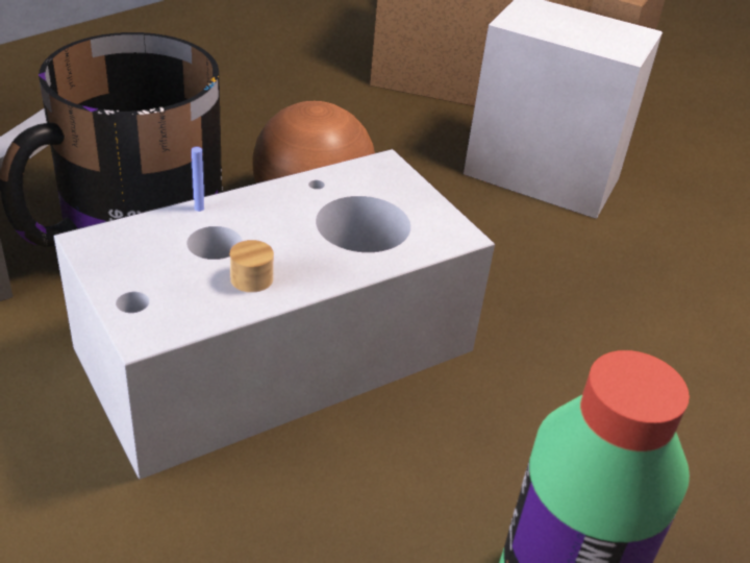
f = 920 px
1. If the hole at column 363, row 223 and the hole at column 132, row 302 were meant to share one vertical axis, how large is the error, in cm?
11
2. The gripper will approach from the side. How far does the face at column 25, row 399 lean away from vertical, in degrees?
90
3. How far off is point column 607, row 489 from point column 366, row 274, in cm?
14
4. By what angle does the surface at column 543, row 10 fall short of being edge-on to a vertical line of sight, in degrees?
90
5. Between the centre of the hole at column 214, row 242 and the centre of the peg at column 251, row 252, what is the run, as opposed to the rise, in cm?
3
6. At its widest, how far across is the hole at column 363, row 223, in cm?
4
